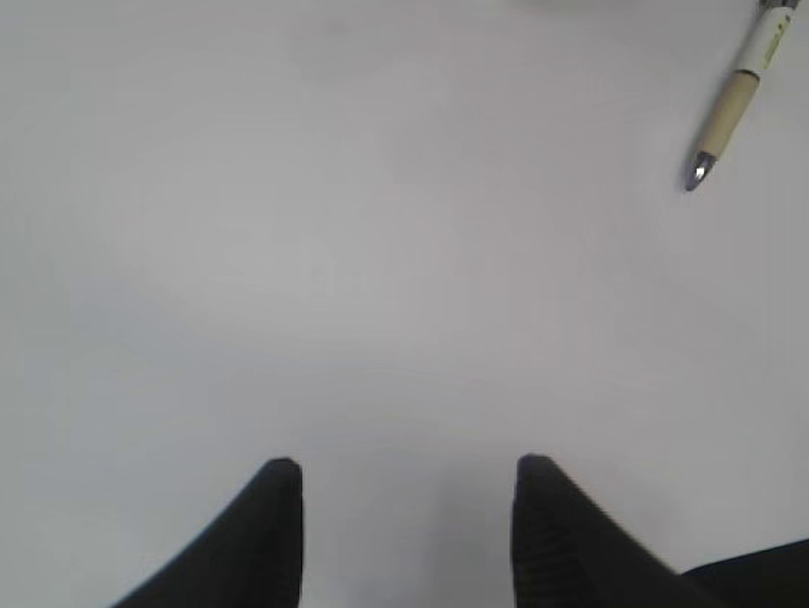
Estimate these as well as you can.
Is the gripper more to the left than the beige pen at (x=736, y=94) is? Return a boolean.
true

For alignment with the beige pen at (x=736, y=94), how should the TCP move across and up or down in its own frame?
To center the beige pen at (x=736, y=94) on the tool axis, the gripper moves 5.5 in to the right and 2.1 in up.

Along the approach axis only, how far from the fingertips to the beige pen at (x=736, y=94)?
Counting only the direction the gripper points, the beige pen at (x=736, y=94) is ahead of the jaw tips by 8.4 in.

